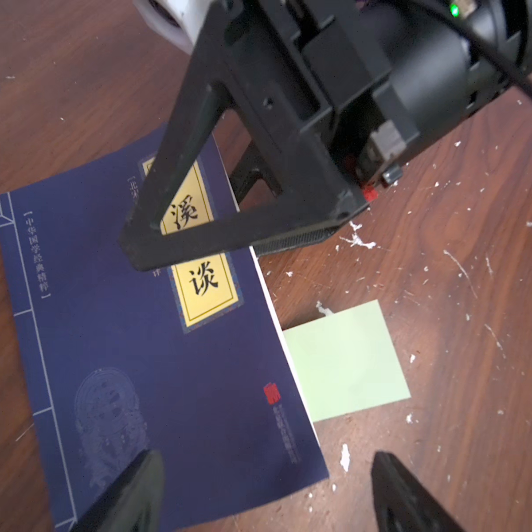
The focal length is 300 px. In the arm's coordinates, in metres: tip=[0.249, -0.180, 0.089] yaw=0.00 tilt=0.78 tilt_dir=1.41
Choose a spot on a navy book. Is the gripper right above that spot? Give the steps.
Navy book: pixel (128, 331)
Going straight down, the gripper lands at: (254, 430)
Offset right in the picture ≈ -0.064 m
Offset up in the picture ≈ 0.043 m
Picture right, in the arm's axes = (cos(yaw), sin(yaw)) = (cos(0.00), sin(0.00)) = (1.000, 0.000)
Picture up, in the arm's axes = (-sin(yaw), cos(yaw)) = (0.000, 1.000)
Move = offset right * picture right + offset up * picture up = -0.064 * (1.000, 0.000) + 0.043 * (0.000, 1.000) = (-0.064, 0.043) m
Target = tip + move = (0.249, -0.180) + (-0.064, 0.043) = (0.185, -0.137) m
Length of the move = sqrt((-0.064)^2 + 0.043^2) = 0.077 m
Lined up (within 0.02 m)? 0.077 >= 0.02, so no
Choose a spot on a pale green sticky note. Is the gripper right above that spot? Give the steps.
Pale green sticky note: pixel (346, 363)
Going straight down, the gripper lands at: (254, 430)
Offset right in the picture ≈ 0.062 m
Offset up in the picture ≈ 0.028 m
Picture right, in the arm's axes = (cos(yaw), sin(yaw)) = (cos(0.00), sin(0.00)) = (1.000, 0.000)
Picture up, in the arm's axes = (-sin(yaw), cos(yaw)) = (0.000, 1.000)
Move = offset right * picture right + offset up * picture up = 0.062 * (1.000, 0.000) + 0.028 * (0.000, 1.000) = (0.062, 0.028) m
Target = tip + move = (0.249, -0.180) + (0.062, 0.028) = (0.311, -0.152) m
Length of the move = sqrt(0.062^2 + 0.028^2) = 0.068 m
Lined up (within 0.02 m)? 0.068 >= 0.02, so no
